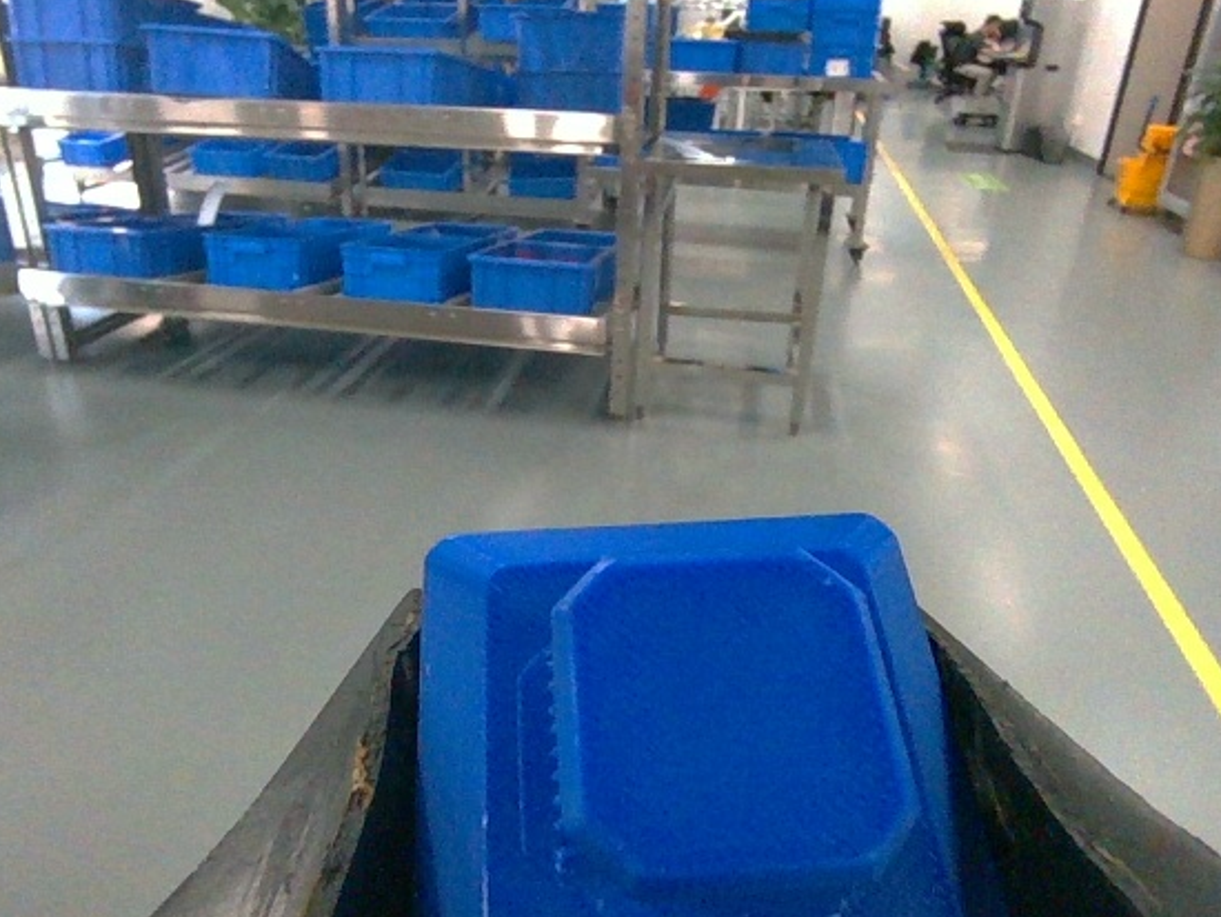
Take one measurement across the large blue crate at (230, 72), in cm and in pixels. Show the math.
True size ≈ 16.5 cm
Endpoints: (229, 97), (232, 28)
Size in pixels = √((232 - 229)² + (97 - 28)²) = 69 px
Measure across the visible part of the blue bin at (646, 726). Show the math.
True size ≈ 4.5 cm
Endpoints: (420, 726), (944, 726)
Size in pixels = 944 - 420 = 524 px
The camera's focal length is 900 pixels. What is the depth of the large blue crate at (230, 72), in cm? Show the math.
Depth = focal length × true size / size in pixels = 900 × 16.5 / 69 = 215.2 cm
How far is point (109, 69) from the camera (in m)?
2.35
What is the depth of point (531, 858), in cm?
6.6
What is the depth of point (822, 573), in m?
0.08
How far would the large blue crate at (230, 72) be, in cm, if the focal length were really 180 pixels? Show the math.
Depth = focal length × true size / size in pixels = 180 × 16.5 / 69 = 43.0 cm
